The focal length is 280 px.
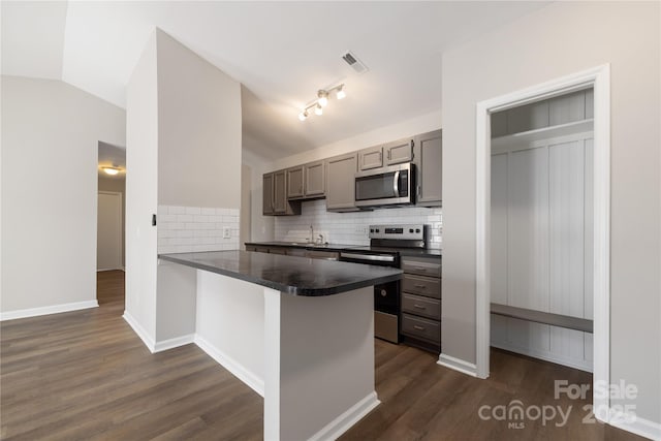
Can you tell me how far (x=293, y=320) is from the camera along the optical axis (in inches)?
51.4

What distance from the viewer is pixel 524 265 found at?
8.29 ft

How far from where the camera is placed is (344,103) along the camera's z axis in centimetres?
330

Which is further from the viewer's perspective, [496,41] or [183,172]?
[183,172]

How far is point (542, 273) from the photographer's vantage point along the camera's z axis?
243cm

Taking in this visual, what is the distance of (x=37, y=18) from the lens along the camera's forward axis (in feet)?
8.61

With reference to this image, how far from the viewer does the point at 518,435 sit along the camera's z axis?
1.49m

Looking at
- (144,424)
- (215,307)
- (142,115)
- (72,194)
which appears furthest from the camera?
(72,194)

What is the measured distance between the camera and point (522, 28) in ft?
6.29

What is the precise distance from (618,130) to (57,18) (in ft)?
14.9

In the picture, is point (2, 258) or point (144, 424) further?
point (2, 258)

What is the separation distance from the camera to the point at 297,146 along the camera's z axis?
459 cm

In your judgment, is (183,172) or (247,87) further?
(247,87)

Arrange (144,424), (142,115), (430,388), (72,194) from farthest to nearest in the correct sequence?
1. (72,194)
2. (142,115)
3. (430,388)
4. (144,424)

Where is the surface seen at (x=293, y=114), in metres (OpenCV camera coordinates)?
(-0.48, -1.39, 3.67)

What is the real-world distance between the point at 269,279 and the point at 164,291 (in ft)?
5.92

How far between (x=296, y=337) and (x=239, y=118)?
2516 mm

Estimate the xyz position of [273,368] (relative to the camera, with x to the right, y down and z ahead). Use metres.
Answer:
(-0.26, 0.67, 1.27)

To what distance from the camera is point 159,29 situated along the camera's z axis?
2463 millimetres

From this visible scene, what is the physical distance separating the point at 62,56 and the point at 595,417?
5.65 m

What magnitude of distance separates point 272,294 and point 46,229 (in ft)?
13.1

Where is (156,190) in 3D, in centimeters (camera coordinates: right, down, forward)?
(-152, -26, 245)

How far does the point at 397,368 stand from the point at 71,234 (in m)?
4.31
